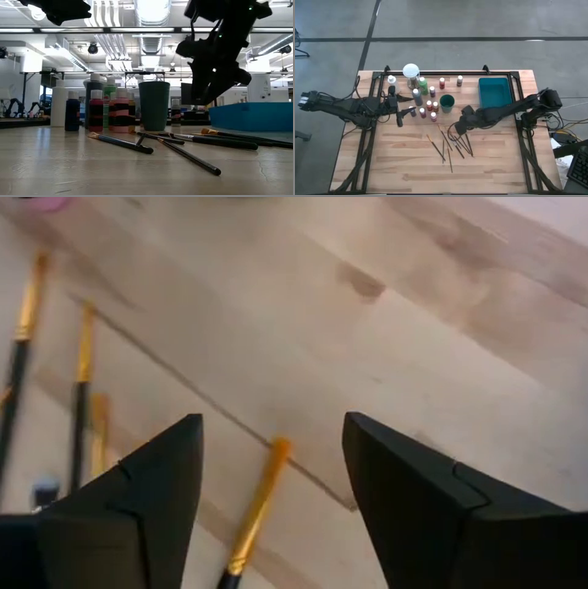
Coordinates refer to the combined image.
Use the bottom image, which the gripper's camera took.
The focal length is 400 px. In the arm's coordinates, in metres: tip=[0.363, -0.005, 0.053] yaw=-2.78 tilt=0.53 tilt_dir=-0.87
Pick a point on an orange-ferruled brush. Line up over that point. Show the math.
Orange-ferruled brush: at (257, 508)
Where the gripper would land: (298, 427)
Gap right in the image ~ -0.017 m
Gap up in the image ~ -0.034 m
Image right, in the arm's axes = (cos(yaw), sin(yaw)) = (cos(-2.78), sin(-2.78)) = (-0.935, -0.354)
Image up, in the arm's axes = (-sin(yaw), cos(yaw)) = (0.354, -0.935)
Move = gap right * image right + gap up * image up = -0.017 * (-0.935, -0.354) + (-0.034) * (0.354, -0.935) = (0.004, 0.038) m
Target = tip + move = (0.363, -0.005) + (0.004, 0.038) = (0.367, 0.033) m
Distance to move = sqrt(0.004**2 + 0.038**2) = 0.038 m
Lined up before the move (within 0.02 m)? 0.038 >= 0.02, so no
